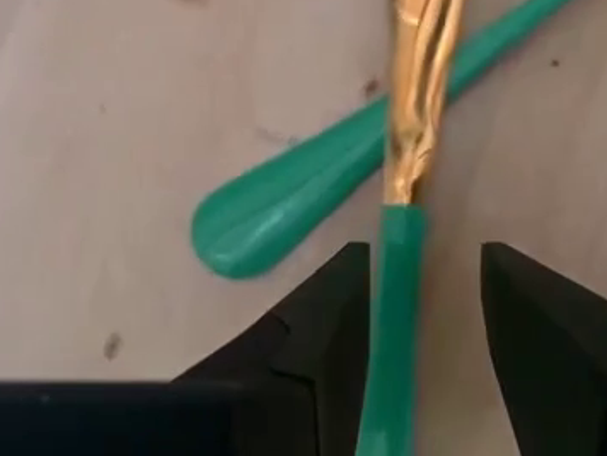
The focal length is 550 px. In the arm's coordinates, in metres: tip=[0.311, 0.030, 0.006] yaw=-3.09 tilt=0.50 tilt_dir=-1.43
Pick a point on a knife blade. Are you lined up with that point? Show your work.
Knife blade: pixel (432, 16)
Spot straight below the gripper: (430, 270)
Gap right in the image ≈ 0.001 m
Gap up in the image ≈ 0.055 m
Image right, in the arm's axes = (cos(yaw), sin(yaw)) = (cos(-3.09), sin(-3.09)) = (-0.999, -0.052)
Image up, in the arm's axes = (-sin(yaw), cos(yaw)) = (0.052, -0.999)
Move = gap right × image right + gap up × image up = 0.001 × (-0.999, -0.052) + 0.055 × (0.052, -0.999) = (0.002, -0.055) m
New position = tip + move = (0.311, 0.030) + (0.002, -0.055) = (0.313, -0.025) m
Distance to move = √(0.002² + (-0.055)²) = 0.055 m
Lined up (within 0.02 m)? 0.055 ≥ 0.02, so no
